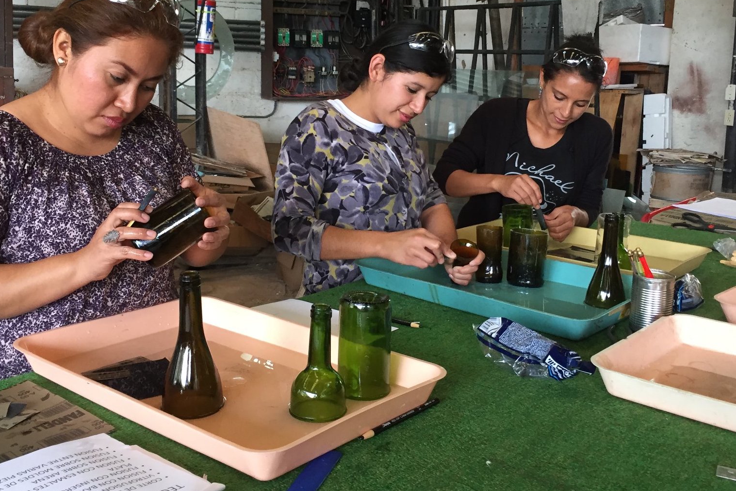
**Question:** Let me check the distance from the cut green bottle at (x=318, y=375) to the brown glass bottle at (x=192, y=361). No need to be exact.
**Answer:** Looks like 16 cm.

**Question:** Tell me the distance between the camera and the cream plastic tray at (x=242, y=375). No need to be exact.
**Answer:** The depth is 159 cm.

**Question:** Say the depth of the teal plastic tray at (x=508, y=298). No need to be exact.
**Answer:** That's 198 cm.

